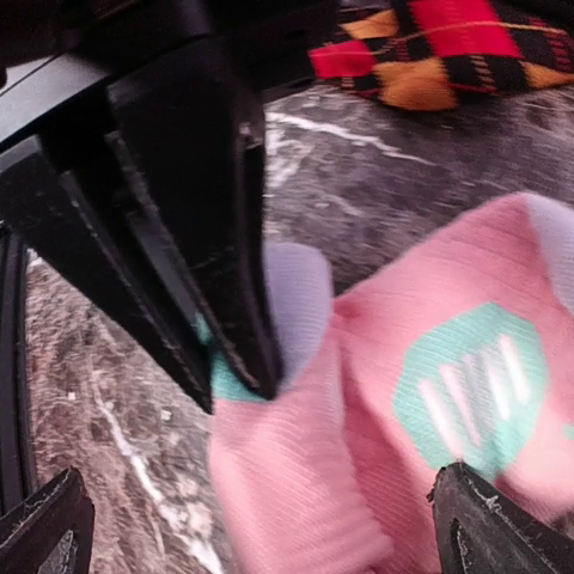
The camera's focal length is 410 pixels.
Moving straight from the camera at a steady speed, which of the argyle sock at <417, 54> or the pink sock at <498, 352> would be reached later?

the argyle sock

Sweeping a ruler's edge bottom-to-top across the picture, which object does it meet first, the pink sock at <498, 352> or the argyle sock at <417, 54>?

the pink sock

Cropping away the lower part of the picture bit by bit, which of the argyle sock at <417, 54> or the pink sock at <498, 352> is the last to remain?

the argyle sock

